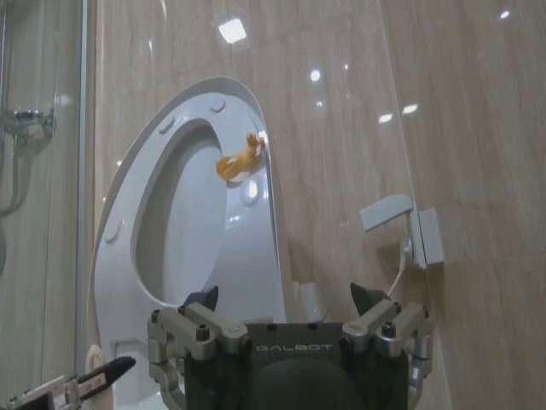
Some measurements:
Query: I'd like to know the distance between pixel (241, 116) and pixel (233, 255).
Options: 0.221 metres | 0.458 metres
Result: 0.221 metres
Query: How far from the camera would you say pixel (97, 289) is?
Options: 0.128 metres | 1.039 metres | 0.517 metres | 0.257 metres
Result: 0.517 metres
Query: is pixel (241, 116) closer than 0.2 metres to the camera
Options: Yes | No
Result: No
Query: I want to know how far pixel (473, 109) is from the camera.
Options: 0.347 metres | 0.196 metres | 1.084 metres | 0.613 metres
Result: 0.347 metres
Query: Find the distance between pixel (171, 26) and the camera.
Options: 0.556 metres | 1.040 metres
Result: 1.040 metres
